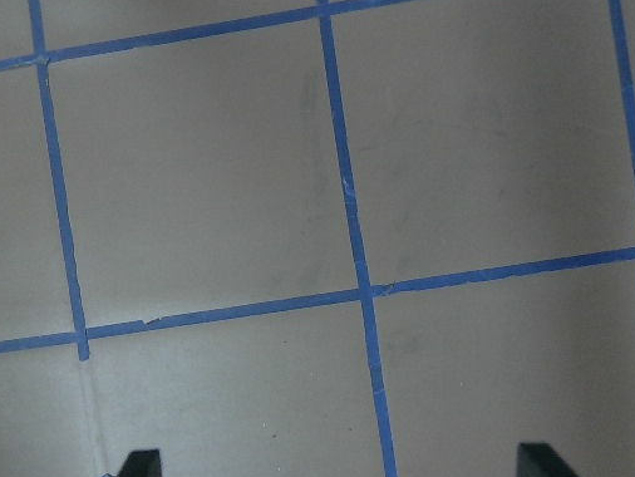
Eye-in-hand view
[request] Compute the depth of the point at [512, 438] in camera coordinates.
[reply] 49.8 cm.
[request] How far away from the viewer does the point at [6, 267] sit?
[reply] 48.8 cm.
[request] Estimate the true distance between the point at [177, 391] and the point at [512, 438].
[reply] 28.8 cm.
